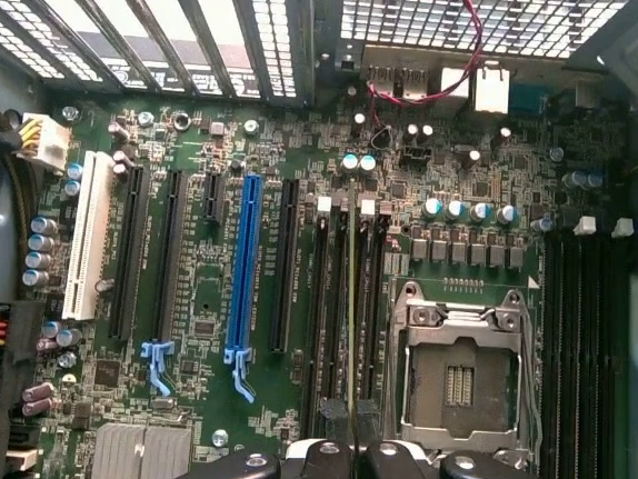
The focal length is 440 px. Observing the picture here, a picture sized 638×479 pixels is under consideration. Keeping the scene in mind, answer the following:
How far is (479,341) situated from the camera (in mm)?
221

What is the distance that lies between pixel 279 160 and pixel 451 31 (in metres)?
0.11

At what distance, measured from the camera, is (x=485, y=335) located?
22.2cm

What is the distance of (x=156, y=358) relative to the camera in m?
0.21

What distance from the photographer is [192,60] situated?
0.681 feet

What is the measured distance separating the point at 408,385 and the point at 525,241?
10.0cm

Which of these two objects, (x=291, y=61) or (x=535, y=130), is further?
(x=535, y=130)

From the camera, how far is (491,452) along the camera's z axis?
0.22 meters

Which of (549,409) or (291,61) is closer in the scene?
(291,61)

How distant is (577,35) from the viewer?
19.1 cm

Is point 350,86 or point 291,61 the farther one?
point 350,86

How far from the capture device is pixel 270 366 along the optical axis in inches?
8.98

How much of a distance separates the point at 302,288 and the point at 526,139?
0.15 metres

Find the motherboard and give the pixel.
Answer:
[307, 157]

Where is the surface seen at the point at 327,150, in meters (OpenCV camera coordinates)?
(0.005, -0.049, 0.243)

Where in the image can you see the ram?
[352,306]

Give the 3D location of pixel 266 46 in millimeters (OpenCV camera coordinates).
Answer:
(-22, -82, 186)

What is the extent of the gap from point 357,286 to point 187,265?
91 mm

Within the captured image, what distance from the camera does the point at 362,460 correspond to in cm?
10.1
